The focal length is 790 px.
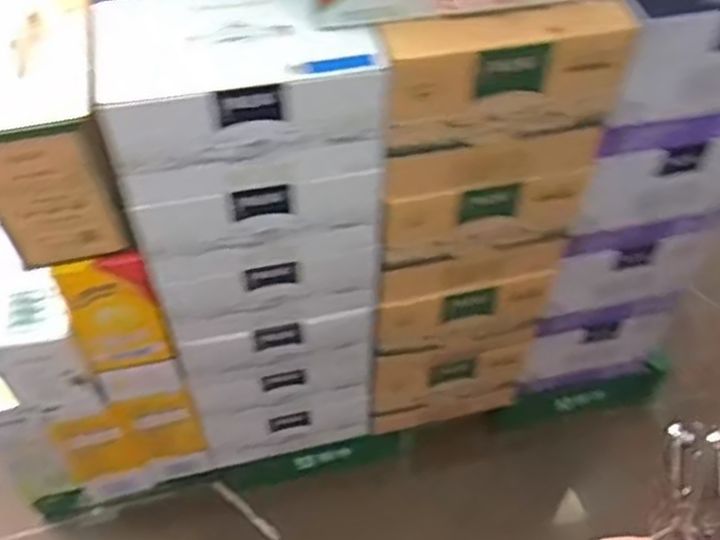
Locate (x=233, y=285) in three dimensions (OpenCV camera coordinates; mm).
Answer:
(-155, 18, 971)

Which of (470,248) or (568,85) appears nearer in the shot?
(568,85)

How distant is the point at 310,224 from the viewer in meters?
0.915

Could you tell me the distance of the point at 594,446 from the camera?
1524 mm

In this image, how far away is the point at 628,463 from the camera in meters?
1.512

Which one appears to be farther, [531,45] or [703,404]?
[703,404]

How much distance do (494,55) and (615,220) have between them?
38.3cm

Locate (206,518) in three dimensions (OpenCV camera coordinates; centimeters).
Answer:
(-27.0, 43.6, 142.2)

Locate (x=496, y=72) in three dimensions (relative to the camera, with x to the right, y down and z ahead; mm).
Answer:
(142, -205, 806)

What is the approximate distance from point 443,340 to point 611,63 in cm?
51.9

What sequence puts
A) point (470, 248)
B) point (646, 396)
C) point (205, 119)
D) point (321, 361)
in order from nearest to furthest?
point (205, 119)
point (470, 248)
point (321, 361)
point (646, 396)

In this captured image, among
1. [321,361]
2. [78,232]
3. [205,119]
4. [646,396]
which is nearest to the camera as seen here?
[205,119]

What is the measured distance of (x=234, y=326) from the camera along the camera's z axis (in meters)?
1.046

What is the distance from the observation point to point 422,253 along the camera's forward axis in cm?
101.3

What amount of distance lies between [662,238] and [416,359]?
40.7 cm

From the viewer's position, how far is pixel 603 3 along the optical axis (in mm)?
807

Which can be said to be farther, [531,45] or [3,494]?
[3,494]

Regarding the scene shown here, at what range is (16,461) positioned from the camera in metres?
1.198

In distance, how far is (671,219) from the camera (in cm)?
108.4

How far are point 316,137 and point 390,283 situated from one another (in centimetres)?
29.0

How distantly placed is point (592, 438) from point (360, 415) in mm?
492

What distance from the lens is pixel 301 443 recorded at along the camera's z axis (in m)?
1.377

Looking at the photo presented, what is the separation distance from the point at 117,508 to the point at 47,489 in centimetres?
19.0
